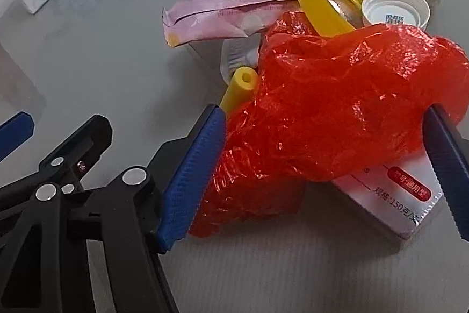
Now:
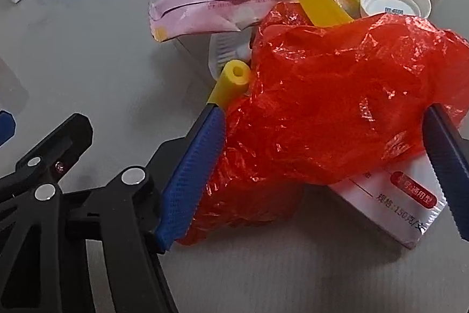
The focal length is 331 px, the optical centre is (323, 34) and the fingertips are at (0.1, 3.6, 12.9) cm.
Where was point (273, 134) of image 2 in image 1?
[275, 134]
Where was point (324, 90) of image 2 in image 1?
[322, 93]
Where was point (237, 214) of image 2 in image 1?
[244, 208]
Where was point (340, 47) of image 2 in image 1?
[338, 54]
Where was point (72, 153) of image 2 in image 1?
[93, 153]
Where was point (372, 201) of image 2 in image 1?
[370, 195]
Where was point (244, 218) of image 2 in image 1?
[251, 212]
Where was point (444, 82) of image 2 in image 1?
[440, 84]
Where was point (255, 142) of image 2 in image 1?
[259, 142]
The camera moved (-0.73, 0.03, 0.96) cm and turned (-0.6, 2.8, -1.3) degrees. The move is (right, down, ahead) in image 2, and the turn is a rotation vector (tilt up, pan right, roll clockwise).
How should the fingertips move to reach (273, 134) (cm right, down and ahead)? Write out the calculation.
Same point in image 1: (275, 134)
Lens distortion: small
Corrected for the turn = (275, 134) rotated by (0.6, -2.8, 1.3) degrees = (256, 130)
Disparity in x = 256 − 273 = -17 px
Pixels from centre = 256 − 323 = -67 px
Depth = (focal length × move right − pixels from centre × move ahead) ÷ disparity = (331 × (-0.73) − (-67) × 0.96) ÷ (-17) = (-241.63 − (-64.32)) ÷ (-17) = -177.31 ÷ (-17) = 10.4 cm
Right of the camera ≈ -1.7 cm
Down from the camera ≈ 3.3 cm
From the fingertips = (right, down, depth) − fingertips = (-1.7, 3.3, 10.4) − (0.1, 3.6, 12.9) = (-1.8, -0.3, -2.5) cm
If I closed now, would that point be between the fingertips? yes
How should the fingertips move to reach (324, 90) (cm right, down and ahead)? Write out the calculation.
Same point in image 1: (322, 93)
Lens distortion: small
Corrected for the turn = (322, 93) rotated by (0.6, -2.8, 1.3) degrees = (305, 89)
Disparity in x = 305 − 324 = -19 px
Pixels from centre = 305 − 323 = -18 px
Depth = (focal length × move right − pixels from centre × move ahead) ÷ disparity = (331 × (-0.73) − (-18) × 0.96) ÷ (-19) = (-241.63 − (-17.28)) ÷ (-19) = -224.35 ÷ (-19) = 11.8 cm
Right of the camera = (x − centre x) × depth ÷ focal length = (324 − 323) × 11.8 ÷ 331 = 0.0 cm
Down from the camera = (y − centre y) × depth ÷ focal length = (90 − 34) × 11.8 ÷ 331 = 2.0 cm
From the fingertips = (right, down, depth) − fingertips = (0.0, 2.0, 11.8) − (0.1, 3.6, 12.9) = (-0.1, -1.6, -1.1) cm
If I closed now, would that point be between the fingertips? no
